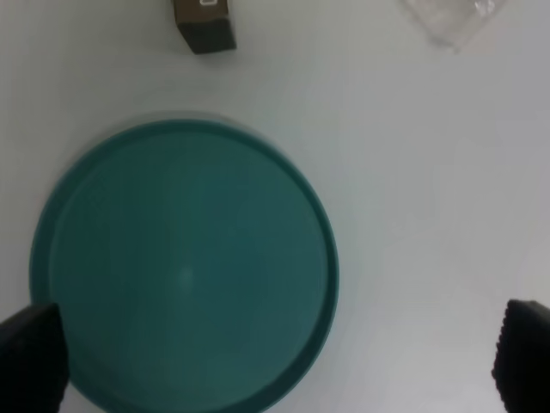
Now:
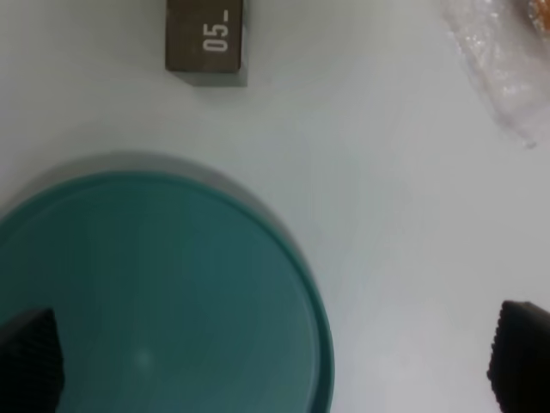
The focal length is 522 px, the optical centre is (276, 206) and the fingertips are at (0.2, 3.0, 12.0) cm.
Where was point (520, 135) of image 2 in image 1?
[447, 45]
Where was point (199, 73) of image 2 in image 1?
[200, 22]
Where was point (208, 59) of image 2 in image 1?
[204, 12]
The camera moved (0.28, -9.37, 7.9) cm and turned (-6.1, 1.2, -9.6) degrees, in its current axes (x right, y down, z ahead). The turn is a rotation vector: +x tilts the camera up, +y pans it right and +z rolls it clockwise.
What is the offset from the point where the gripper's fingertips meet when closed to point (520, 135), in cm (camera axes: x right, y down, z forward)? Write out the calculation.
In image 1: (447, 45)
Lens distortion: small
Corrected for the turn = (447, 45) rotated by (6.1, -1.2, 9.6) degrees = (471, 15)
Shift in y = 15 - 135 = -120 px
Pixels from centre = 15 - 206 = -191 px
Depth = (focal length * move down - pixels from centre * move ahead) / shift = (522 * (-9.37) - (-191) * 7.9) / (-120) = (-4891.14 - (-1508.9)) / (-120) = -3382.24 / (-120) = 28.2 cm
Right of the camera ≈ 13.0 cm
Down from the camera ≈ -3.8 cm
Offset = (right, down, depth) - fingertips = (13.0, -3.8, 28.2) - (0.2, 3.0, 12.0) = (12.8, -6.8, 16.2) cm
If I closed now, would that point be between the fingertips? no
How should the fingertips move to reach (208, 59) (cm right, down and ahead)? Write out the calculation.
In image 1: (204, 12)
Lens distortion: small
Corrected for the turn = (204, 12) rotated by (6.1, -1.2, 9.6) degrees = (229, -65)
Shift in y = -65 - 59 = -124 px
Pixels from centre = -65 - 206 = -271 px
Depth = (focal length * move down - pixels from centre * move ahead) / shift = (522 * (-9.37) - (-271) * 7.9) / (-124) = (-4891.14 - (-2140.9)) / (-124) = -2750.24 / (-124) = 22.2 cm
Right of the camera = (x - centre x) * depth / focal length = (208 - 276) * 22.2 / 522 = -2.9 cm
Down from the camera = (y - centre y) * depth / focal length = (59 - 206) * 22.2 / 522 = -6.3 cm
Offset = (right, down, depth) - fingertips = (-2.9, -6.3, 22.2) - (0.2, 3.0, 12.0) = (-3.1, -9.3, 10.2) cm
If I closed now, would that point be between the fingertips? no
